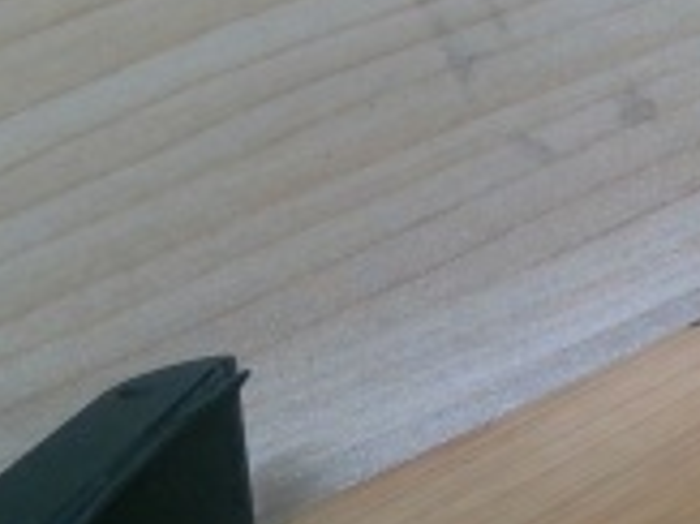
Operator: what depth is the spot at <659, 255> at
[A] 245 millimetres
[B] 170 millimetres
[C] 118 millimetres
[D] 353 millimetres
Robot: C
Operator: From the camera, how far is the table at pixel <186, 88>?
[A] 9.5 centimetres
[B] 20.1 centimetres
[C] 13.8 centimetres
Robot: C
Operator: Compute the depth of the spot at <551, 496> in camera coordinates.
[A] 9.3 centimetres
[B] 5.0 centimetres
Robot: A
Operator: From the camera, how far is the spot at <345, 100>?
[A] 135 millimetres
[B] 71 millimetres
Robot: A
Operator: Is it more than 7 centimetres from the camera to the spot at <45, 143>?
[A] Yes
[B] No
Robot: A
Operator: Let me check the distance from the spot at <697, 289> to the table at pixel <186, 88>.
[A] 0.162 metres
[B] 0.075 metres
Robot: B
